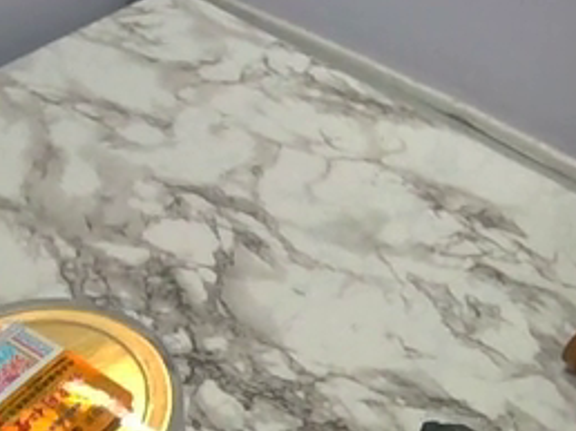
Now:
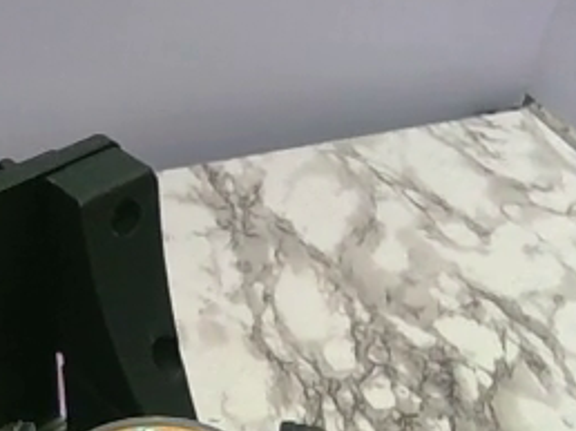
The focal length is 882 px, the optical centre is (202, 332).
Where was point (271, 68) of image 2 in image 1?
out of view
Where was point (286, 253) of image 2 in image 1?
out of view
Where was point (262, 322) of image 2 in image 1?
out of view
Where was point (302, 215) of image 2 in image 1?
out of view
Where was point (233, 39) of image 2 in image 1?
out of view
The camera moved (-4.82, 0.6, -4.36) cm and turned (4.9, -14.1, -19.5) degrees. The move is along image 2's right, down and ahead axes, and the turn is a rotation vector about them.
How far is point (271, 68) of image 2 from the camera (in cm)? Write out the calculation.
In image 1: out of view, so can't triangulate
Depth by eye: about 79.1 cm
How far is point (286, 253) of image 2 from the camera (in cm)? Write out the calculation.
In image 1: out of view, so can't triangulate
Depth by eye: about 70.0 cm
